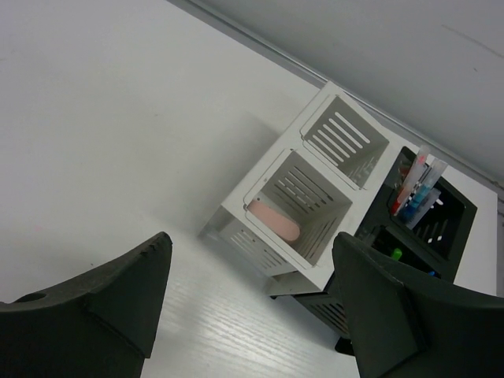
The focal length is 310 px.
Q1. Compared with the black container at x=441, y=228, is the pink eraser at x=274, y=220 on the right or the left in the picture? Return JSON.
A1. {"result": "left"}

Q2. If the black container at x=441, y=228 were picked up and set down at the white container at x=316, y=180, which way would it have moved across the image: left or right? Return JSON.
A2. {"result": "left"}

